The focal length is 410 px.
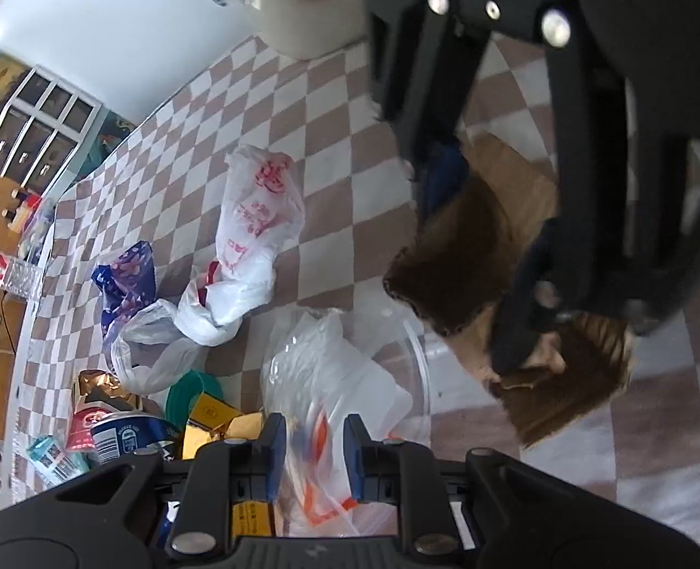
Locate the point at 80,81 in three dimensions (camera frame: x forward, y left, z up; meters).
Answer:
(0.975, 0.821, 0.674)

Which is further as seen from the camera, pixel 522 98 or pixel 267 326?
pixel 267 326

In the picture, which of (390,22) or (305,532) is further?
(305,532)

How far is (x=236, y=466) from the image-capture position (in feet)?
0.31

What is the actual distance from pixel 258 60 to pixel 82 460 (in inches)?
18.01

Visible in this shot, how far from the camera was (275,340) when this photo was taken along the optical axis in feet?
0.78

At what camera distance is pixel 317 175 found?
0.27 meters

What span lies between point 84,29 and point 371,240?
47.11 inches

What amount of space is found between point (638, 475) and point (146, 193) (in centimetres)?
51.9

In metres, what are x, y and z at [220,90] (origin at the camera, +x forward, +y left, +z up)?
(0.439, 0.150, 0.237)

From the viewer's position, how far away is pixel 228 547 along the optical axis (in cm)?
5.5

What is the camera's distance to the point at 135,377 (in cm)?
21.7

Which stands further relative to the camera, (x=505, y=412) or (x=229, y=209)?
(x=229, y=209)

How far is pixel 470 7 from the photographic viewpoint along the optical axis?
8.0 cm

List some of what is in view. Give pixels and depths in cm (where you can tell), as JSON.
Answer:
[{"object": "green bowl", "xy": [193, 394]}, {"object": "blue wrapper", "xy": [126, 279]}, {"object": "blue can", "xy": [123, 436], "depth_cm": 18.6}]

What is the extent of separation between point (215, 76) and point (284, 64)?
14.7 centimetres

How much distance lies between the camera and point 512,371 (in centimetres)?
12.7

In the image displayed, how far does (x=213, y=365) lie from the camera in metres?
0.26
